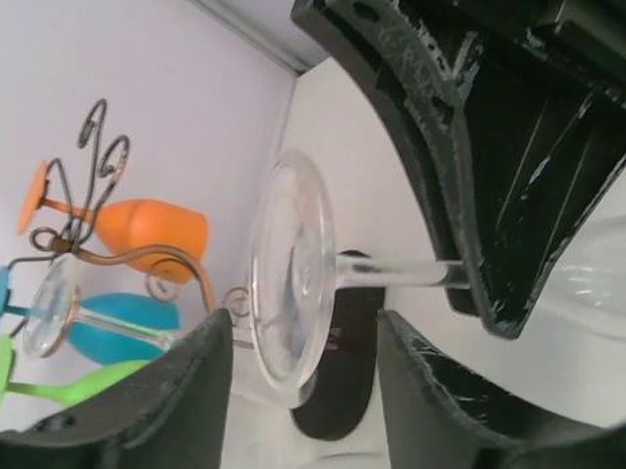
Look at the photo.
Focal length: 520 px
Q1. Is the separation between the stem at column 356, row 270 and the tool tip below 4 centimetres?
A1. Yes

